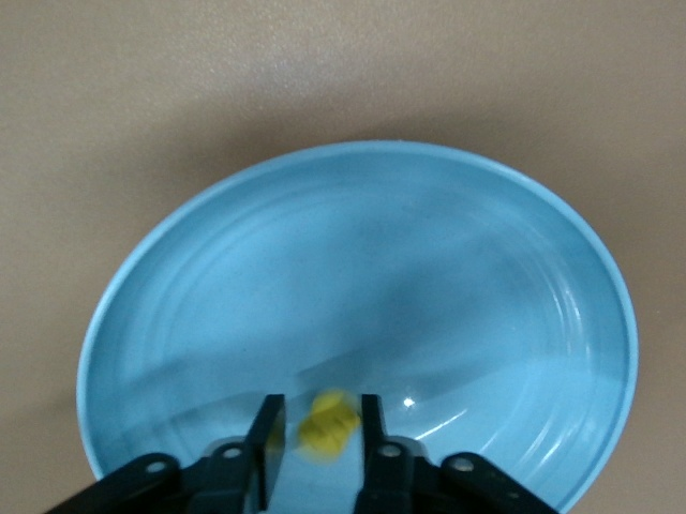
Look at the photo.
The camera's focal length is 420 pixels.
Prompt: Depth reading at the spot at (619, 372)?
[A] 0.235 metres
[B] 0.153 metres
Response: B

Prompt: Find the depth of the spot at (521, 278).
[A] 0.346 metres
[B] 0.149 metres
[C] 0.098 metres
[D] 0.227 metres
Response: B

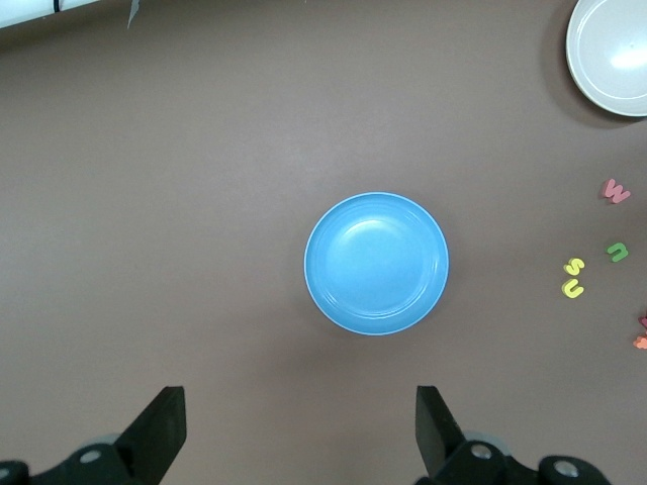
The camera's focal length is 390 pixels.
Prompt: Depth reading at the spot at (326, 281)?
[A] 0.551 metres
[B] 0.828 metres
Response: A

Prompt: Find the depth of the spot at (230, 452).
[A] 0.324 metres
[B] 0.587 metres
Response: B

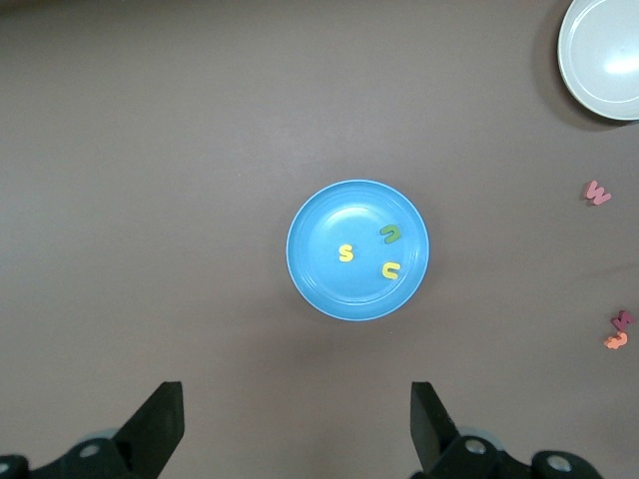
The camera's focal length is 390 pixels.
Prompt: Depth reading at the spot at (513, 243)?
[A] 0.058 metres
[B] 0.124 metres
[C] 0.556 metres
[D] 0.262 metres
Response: C

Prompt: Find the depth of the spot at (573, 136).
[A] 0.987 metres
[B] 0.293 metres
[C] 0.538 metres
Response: C

